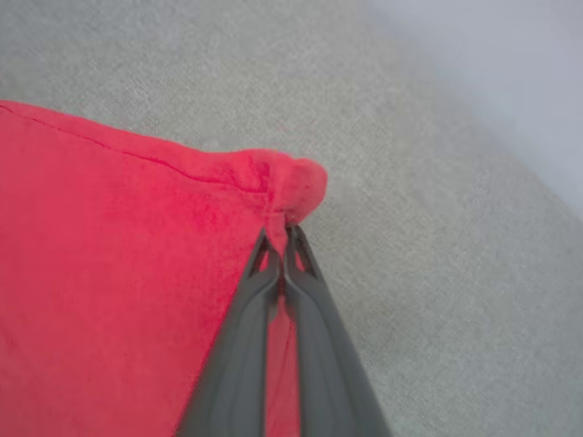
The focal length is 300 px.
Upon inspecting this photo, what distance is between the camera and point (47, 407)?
0.180 m

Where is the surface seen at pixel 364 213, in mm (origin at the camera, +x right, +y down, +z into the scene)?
(57, -4, 241)

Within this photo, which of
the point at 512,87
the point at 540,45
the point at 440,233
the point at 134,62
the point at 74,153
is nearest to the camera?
the point at 74,153

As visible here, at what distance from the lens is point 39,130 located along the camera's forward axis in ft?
0.623

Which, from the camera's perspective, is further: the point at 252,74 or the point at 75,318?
the point at 252,74

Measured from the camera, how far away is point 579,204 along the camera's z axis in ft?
1.464

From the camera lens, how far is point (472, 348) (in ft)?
0.806

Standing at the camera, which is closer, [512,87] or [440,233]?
[440,233]

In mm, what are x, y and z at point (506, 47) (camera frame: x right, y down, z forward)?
(260, -208, 360)

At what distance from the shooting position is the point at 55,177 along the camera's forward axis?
0.627 ft

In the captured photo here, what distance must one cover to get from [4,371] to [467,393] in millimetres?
336

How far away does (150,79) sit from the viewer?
22.2 centimetres

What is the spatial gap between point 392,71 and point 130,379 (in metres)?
0.333

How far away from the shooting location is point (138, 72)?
0.723 ft

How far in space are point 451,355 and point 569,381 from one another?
13.4 cm

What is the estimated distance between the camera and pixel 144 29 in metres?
0.229

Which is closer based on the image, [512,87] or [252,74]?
[252,74]

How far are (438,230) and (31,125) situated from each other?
12.45 inches

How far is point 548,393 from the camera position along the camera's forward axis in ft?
0.850

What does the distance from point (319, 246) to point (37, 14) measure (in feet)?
0.932

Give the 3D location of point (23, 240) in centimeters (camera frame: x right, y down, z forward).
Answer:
(-18.0, 1.5, 18.7)

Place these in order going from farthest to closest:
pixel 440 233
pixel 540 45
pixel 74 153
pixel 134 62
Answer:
pixel 540 45 → pixel 440 233 → pixel 134 62 → pixel 74 153

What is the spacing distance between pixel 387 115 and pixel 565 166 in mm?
336
